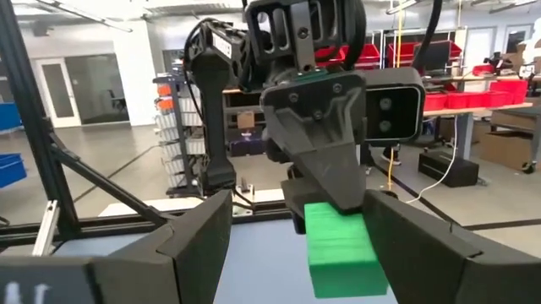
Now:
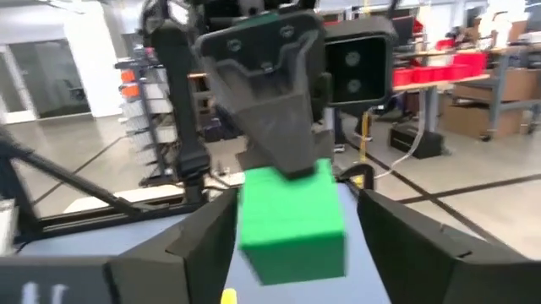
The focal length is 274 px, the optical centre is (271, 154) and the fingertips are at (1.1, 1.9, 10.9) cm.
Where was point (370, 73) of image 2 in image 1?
[401, 117]
